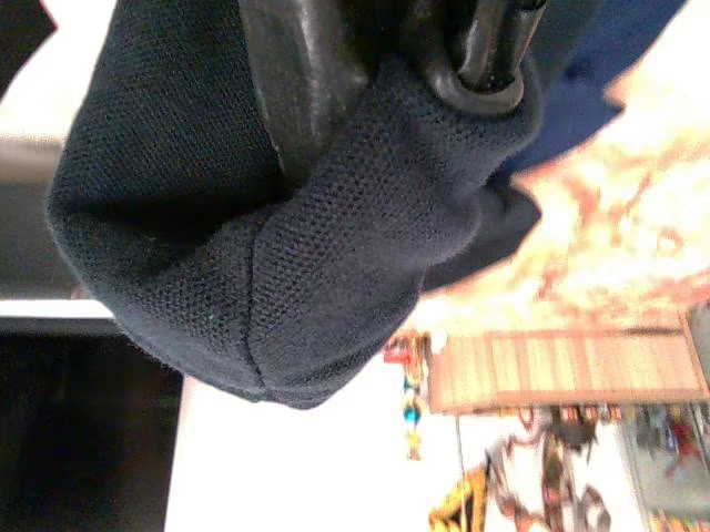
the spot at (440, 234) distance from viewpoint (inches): 2.7
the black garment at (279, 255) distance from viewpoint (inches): 2.6
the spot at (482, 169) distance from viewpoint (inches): 2.5
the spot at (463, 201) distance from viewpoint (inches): 2.7
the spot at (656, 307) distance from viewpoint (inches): 30.1
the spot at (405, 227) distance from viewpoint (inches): 2.5
